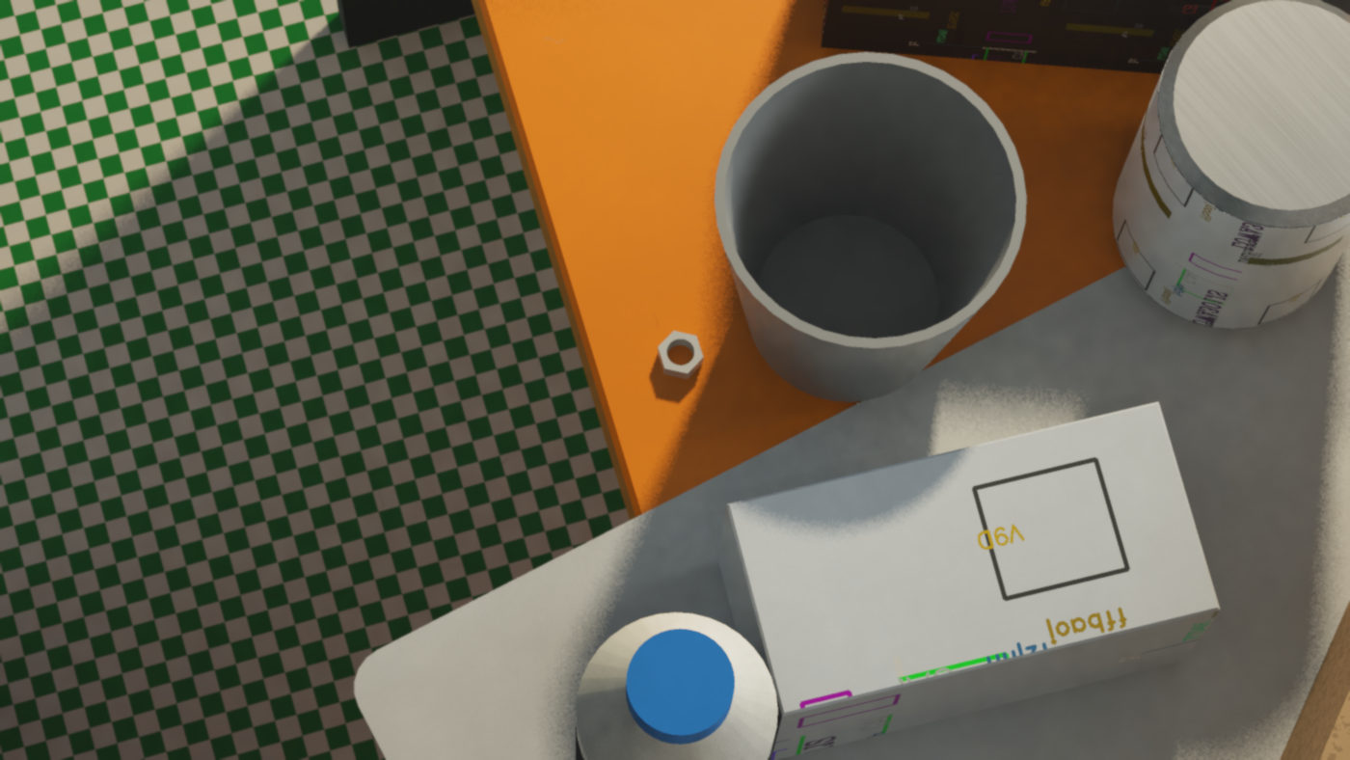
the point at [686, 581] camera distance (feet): 4
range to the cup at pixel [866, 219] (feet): 4
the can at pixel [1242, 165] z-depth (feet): 4
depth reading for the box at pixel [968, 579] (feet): 4
